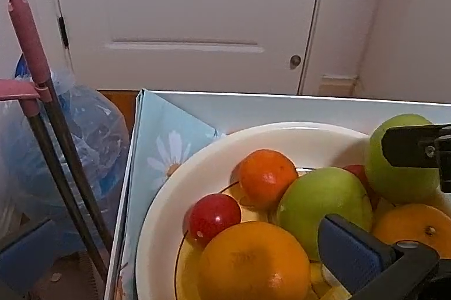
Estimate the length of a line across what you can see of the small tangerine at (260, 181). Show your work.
Physical size ≈ 3.9 cm
Edges: (245, 204), (280, 152)
Size in the image = √((280 - 245)² + (204 - 152)²) = 63 px
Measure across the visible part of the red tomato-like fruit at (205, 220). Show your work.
Physical size ≈ 3.5 cm
Edges: (186, 234), (235, 200)
Size in the image = √((235 - 186)² + (234 - 200)²) = 60 px
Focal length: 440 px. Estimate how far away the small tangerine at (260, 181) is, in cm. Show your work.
Distance = focal length × physical size / size in the image = 440 × 3.9 / 63 = 27.2 cm
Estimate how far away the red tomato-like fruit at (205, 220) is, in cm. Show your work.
Distance = focal length × physical size / size in the image = 440 × 3.5 / 60 = 25.7 cm
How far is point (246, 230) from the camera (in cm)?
22.0
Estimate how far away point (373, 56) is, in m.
1.252
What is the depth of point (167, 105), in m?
0.300
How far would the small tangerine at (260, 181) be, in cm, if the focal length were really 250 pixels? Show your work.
Distance = focal length × physical size / size in the image = 250 × 3.9 / 63 = 15.5 cm
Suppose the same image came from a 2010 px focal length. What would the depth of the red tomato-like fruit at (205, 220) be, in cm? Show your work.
Distance = focal length × physical size / size in the image = 2010 × 3.5 / 60 = 117.2 cm
